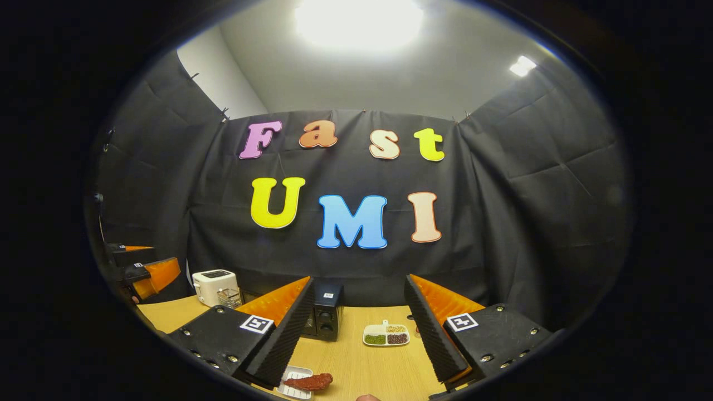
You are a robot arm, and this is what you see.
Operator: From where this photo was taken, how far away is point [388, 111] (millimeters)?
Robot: 1068 millimeters
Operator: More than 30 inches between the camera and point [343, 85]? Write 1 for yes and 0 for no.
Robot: 1
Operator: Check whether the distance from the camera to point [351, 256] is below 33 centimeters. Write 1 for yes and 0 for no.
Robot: 0
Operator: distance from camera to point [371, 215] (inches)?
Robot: 33.3 inches
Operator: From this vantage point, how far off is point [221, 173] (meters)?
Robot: 0.884 meters
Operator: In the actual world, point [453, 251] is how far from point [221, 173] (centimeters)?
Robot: 144.6 centimeters
